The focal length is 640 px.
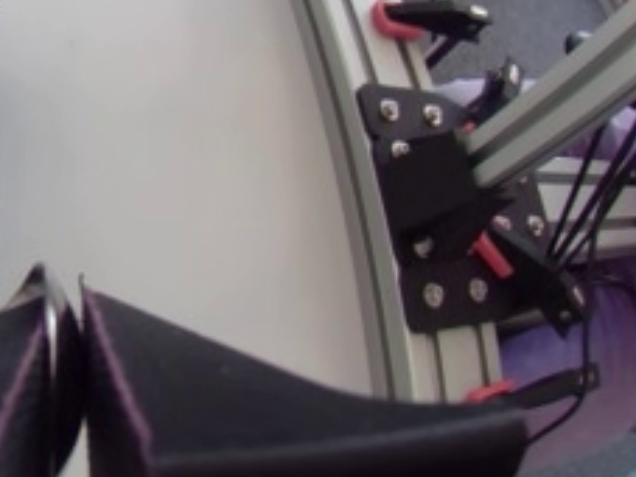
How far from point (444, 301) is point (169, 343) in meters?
0.318

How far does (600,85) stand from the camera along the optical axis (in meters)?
0.277

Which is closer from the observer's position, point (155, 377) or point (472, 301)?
point (155, 377)

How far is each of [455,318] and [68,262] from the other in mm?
227

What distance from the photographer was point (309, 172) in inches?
16.34

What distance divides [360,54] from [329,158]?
0.244 feet

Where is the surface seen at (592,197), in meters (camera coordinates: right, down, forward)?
(0.164, -0.016, 0.349)

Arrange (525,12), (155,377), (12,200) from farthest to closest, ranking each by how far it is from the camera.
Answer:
(525,12) → (12,200) → (155,377)

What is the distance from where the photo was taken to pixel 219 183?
0.375 meters

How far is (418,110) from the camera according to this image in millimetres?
421

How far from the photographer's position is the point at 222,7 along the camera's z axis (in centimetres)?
42.7

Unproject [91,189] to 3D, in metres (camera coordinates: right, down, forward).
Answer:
(-0.123, -0.026, 0.330)

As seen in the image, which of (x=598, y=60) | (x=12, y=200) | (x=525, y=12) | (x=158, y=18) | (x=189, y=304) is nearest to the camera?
(x=598, y=60)

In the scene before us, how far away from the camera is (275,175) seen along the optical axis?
400 mm

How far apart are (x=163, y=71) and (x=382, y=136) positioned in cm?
14.4

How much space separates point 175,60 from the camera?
38.9 cm

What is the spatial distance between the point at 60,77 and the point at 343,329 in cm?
22.9

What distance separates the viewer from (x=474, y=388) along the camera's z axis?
380 mm

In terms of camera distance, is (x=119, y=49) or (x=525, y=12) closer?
(x=119, y=49)

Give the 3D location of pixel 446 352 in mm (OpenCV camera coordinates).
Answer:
(81, 68, 376)

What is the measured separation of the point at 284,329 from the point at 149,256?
3.52 inches

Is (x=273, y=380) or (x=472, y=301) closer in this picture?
(x=273, y=380)

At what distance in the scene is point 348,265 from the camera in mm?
408
